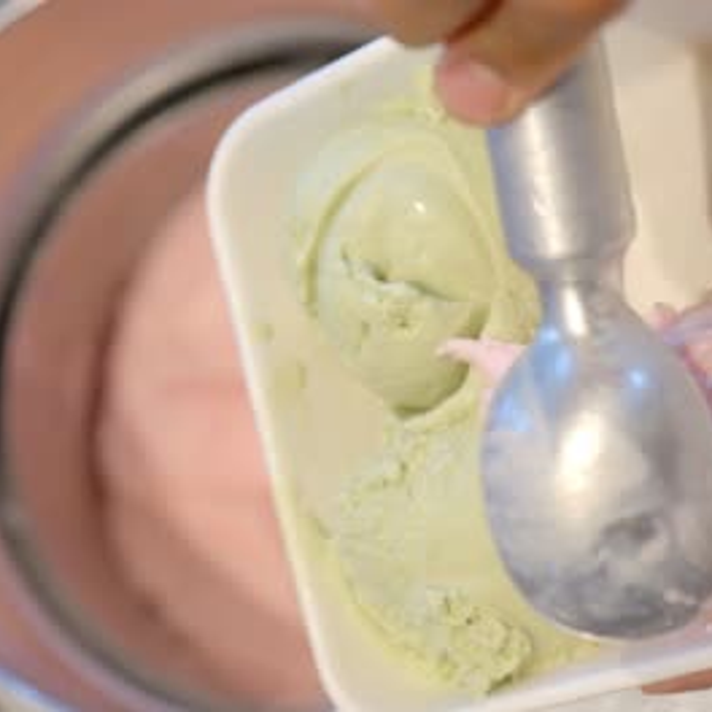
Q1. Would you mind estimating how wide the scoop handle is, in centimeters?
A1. 2.4

